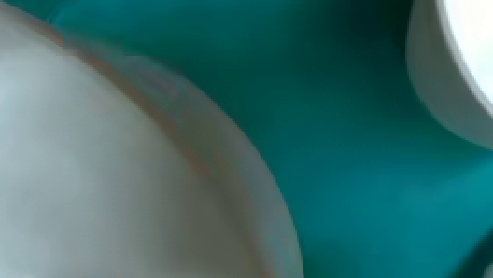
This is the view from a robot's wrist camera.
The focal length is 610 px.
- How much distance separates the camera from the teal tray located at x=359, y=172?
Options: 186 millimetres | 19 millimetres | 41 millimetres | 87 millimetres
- 186 millimetres
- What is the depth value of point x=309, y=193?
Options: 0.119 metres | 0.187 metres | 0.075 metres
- 0.187 metres
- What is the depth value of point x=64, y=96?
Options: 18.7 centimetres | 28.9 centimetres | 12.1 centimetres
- 12.1 centimetres
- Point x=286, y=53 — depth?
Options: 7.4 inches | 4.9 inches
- 7.4 inches
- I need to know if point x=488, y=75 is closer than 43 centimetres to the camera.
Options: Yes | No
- Yes
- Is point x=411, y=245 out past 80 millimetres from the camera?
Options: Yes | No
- Yes
